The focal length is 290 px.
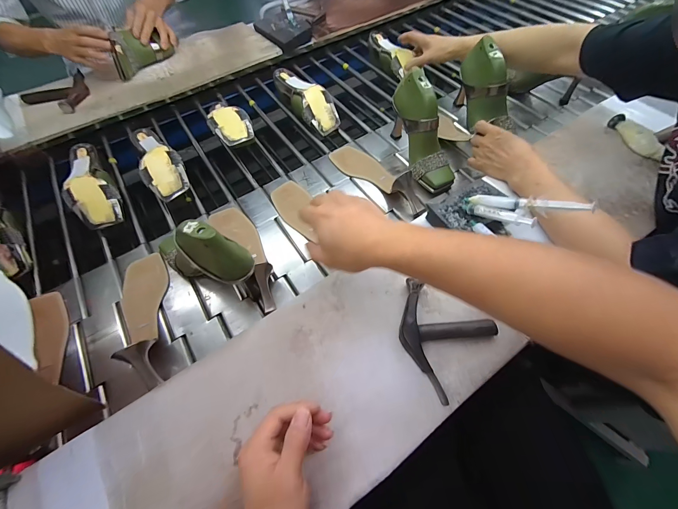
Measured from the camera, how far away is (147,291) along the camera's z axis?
0.518m

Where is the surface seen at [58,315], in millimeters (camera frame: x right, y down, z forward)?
(-475, 104, 490)

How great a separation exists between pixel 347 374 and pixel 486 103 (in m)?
0.665

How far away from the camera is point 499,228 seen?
0.505 meters

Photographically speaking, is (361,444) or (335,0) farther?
(335,0)

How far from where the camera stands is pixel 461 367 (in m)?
0.392

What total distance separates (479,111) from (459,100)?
0.112 metres

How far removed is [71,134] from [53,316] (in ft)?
1.697

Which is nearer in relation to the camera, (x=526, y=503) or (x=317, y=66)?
(x=526, y=503)

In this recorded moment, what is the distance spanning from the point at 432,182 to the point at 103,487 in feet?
2.241

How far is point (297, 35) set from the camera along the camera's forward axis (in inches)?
33.57

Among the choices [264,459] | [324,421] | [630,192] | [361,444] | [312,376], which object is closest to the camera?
[264,459]

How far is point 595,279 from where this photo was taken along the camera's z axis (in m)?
0.206

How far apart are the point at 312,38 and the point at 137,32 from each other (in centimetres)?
47.7

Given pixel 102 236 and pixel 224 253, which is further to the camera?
pixel 102 236

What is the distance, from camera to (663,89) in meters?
0.520

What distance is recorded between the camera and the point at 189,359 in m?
0.465

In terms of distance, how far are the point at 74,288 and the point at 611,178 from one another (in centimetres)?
105.3

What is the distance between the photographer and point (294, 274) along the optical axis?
20.96 inches

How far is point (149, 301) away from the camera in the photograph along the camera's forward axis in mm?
509

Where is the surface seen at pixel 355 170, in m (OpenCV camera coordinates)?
(0.037, -0.190, 0.657)

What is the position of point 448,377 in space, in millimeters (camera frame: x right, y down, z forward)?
(147, 164, 387)

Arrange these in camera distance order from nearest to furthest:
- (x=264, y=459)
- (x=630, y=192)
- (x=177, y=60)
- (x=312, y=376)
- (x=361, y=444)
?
1. (x=264, y=459)
2. (x=361, y=444)
3. (x=312, y=376)
4. (x=630, y=192)
5. (x=177, y=60)
